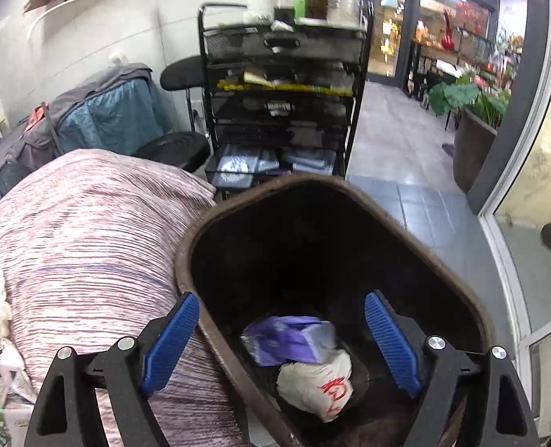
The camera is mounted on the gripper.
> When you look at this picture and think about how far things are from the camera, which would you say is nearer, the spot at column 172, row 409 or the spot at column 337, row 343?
spot at column 172, row 409
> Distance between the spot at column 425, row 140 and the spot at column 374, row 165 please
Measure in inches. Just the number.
37.0
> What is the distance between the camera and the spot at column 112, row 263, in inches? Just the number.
5.6
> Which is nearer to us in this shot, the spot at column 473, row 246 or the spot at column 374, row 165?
spot at column 473, row 246
